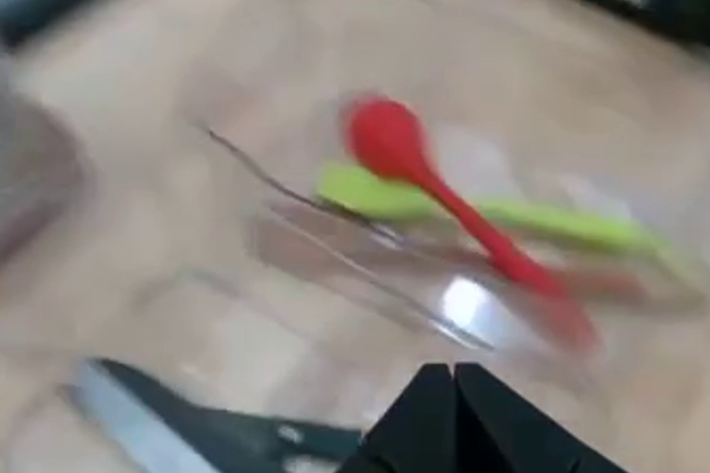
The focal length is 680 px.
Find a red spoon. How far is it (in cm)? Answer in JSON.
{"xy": [385, 133], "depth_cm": 41.2}
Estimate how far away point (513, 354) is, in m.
0.37
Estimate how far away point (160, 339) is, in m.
0.36
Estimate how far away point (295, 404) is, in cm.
35.0
